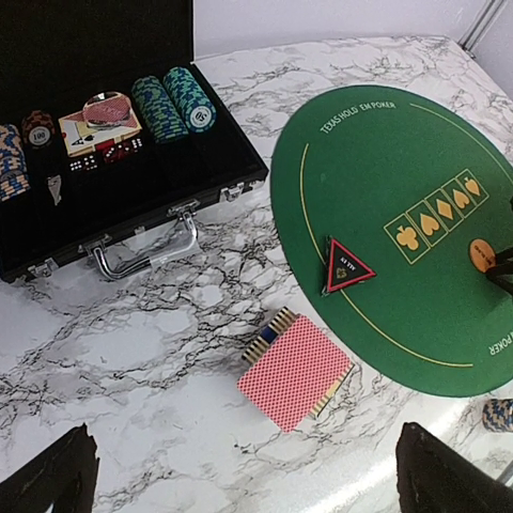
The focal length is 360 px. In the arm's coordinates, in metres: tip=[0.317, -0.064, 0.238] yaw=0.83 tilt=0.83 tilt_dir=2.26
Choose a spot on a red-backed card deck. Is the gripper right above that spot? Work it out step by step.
Red-backed card deck: at (291, 378)
Going straight down, the gripper lands at: (208, 420)
Error right in the picture ~ 0.069 m
Error up in the picture ~ 0.036 m
Picture right, in the arm's axes = (cos(yaw), sin(yaw)) = (cos(0.83), sin(0.83)) = (0.675, 0.738)
Picture up, in the arm's axes = (-sin(yaw), cos(yaw)) = (-0.738, 0.675)
Move = error right * picture right + error up * picture up = 0.069 * (0.675, 0.738) + 0.036 * (-0.738, 0.675) = (0.020, 0.075) m
Target = tip + move = (0.317, -0.064) + (0.020, 0.075) = (0.337, 0.011) m
Length of the move = sqrt(0.020**2 + 0.075**2) = 0.078 m
Lined up (within 0.02 m)? 0.078 >= 0.02, so no
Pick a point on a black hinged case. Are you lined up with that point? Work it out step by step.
Black hinged case: at (19, 56)
Going straight down, the gripper lands at: (208, 420)
Error right in the picture ~ -0.228 m
Error up in the picture ~ 0.340 m
Picture right, in the arm's axes = (cos(yaw), sin(yaw)) = (cos(0.83), sin(0.83)) = (0.675, 0.738)
Picture up, in the arm's axes = (-sin(yaw), cos(yaw)) = (-0.738, 0.675)
Move = error right * picture right + error up * picture up = -0.228 * (0.675, 0.738) + 0.340 * (-0.738, 0.675) = (-0.405, 0.061) m
Target = tip + move = (0.317, -0.064) + (-0.405, 0.061) = (-0.088, -0.003) m
Length of the move = sqrt((-0.405)**2 + 0.061**2) = 0.410 m
Lined up (within 0.02 m)? 0.410 >= 0.02, so no
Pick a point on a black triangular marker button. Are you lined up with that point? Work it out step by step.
Black triangular marker button: at (347, 269)
Going straight down, the gripper lands at: (208, 420)
Error right in the picture ~ 0.143 m
Error up in the picture ~ 0.148 m
Picture right, in the arm's axes = (cos(yaw), sin(yaw)) = (cos(0.83), sin(0.83)) = (0.675, 0.738)
Picture up, in the arm's axes = (-sin(yaw), cos(yaw)) = (-0.738, 0.675)
Move = error right * picture right + error up * picture up = 0.143 * (0.675, 0.738) + 0.148 * (-0.738, 0.675) = (-0.013, 0.205) m
Target = tip + move = (0.317, -0.064) + (-0.013, 0.205) = (0.304, 0.141) m
Length of the move = sqrt((-0.013)**2 + 0.205**2) = 0.205 m
Lined up (within 0.02 m)? 0.205 >= 0.02, so no
